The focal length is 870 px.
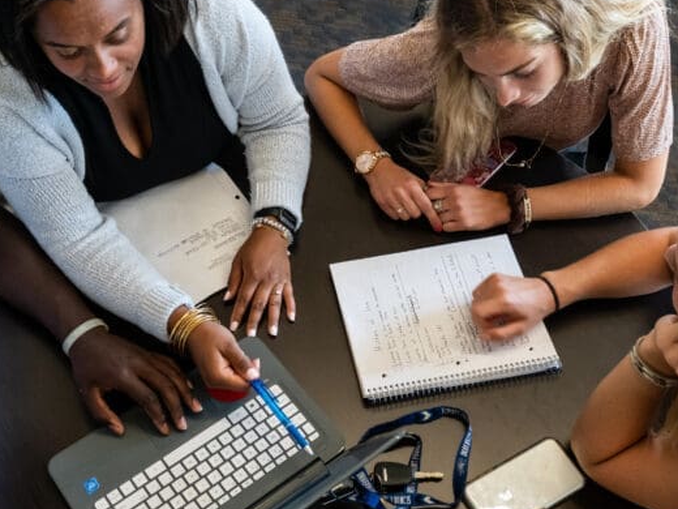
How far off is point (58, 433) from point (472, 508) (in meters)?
0.55

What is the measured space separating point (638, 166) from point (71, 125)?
884mm

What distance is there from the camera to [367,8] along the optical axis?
2.82m

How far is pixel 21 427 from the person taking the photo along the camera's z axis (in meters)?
1.15

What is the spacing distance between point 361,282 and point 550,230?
0.32m

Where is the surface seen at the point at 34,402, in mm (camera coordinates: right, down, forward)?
(-416, 202, 1179)

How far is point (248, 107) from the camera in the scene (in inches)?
56.4

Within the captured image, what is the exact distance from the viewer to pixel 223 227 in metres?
1.39

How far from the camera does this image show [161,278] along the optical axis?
1.26 m

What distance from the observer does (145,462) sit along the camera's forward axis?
1099 mm

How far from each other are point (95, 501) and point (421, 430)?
1.40 ft

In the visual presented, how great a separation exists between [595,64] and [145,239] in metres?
0.74

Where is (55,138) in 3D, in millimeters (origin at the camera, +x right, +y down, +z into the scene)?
(-418, -170, 1273)

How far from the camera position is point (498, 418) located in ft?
3.82

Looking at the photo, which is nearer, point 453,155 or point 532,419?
point 532,419

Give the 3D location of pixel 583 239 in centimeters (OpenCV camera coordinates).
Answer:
(38, -2, 134)

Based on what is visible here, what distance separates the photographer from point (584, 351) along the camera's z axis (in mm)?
1226

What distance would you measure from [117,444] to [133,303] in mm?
207

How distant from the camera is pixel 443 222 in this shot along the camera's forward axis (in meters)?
1.35
